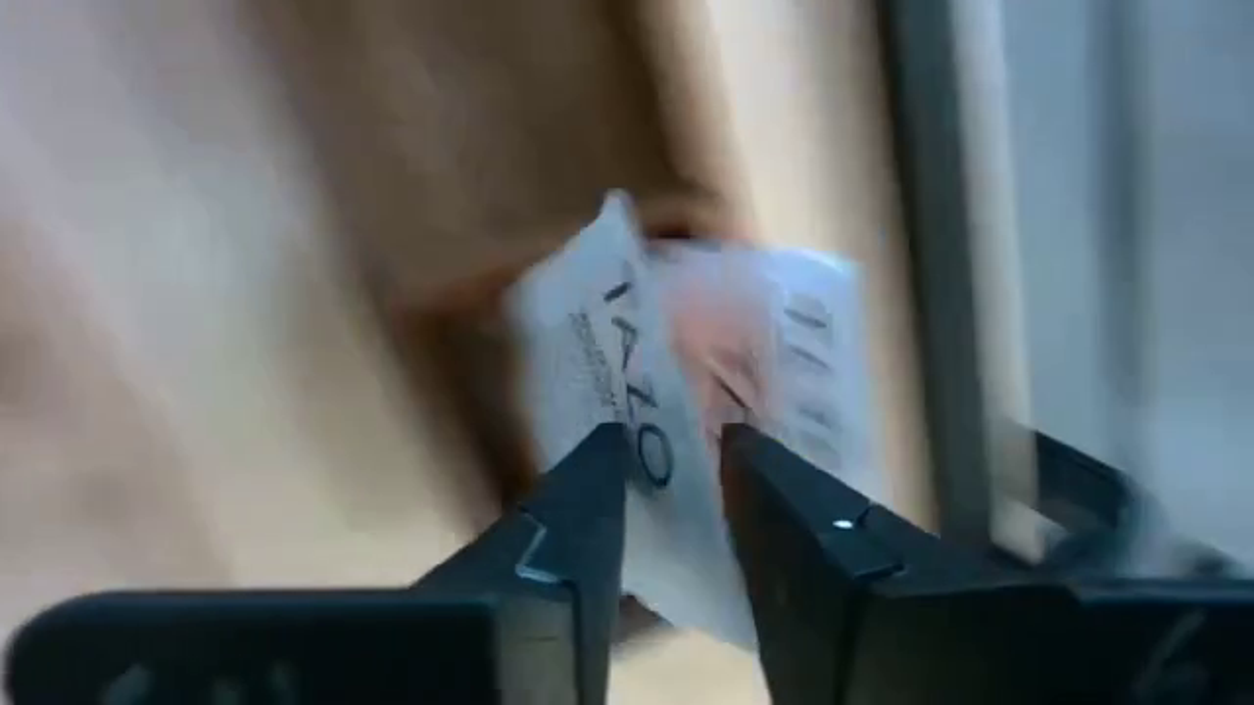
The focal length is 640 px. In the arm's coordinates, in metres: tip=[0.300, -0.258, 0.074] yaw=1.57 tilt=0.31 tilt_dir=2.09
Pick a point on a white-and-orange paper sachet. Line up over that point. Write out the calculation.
White-and-orange paper sachet: at (684, 423)
Going straight down, the gripper lands at: (684, 455)
Error right in the image ≈ -0.002 m
Error up in the image ≈ 0.007 m
Image right, in the arm's axes = (cos(yaw), sin(yaw)) = (cos(1.57), sin(1.57)) = (0.001, 1.000)
Image up, in the arm's axes = (-sin(yaw), cos(yaw)) = (-1.000, 0.001)
Move = error right × image right + error up × image up = -0.002 × (0.001, 1.000) + 0.007 × (-1.000, 0.001) = (-0.007, -0.002) m
New position = tip + move = (0.300, -0.258) + (-0.007, -0.002) = (0.293, -0.260) m
Length of the move = √((-0.007)² + (-0.002)²) = 0.007 m
Already lined up (within 0.02 m)? 0.007 < 0.02, so yes
